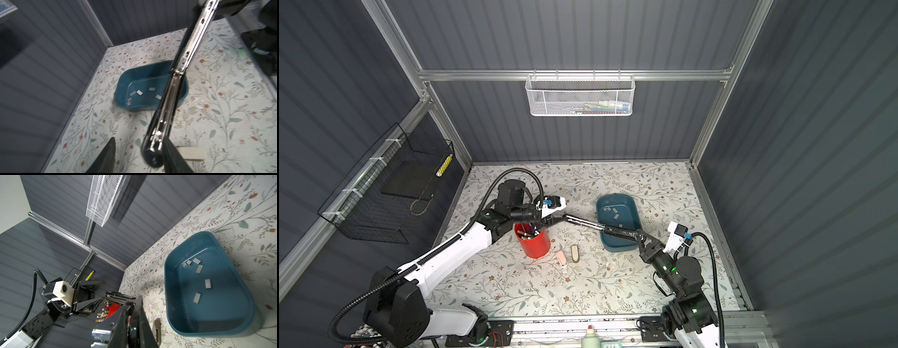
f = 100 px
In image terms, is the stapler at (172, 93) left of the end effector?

no

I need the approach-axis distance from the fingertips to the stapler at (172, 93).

7.4 centimeters

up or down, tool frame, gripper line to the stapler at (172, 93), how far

up: 0.8 centimeters

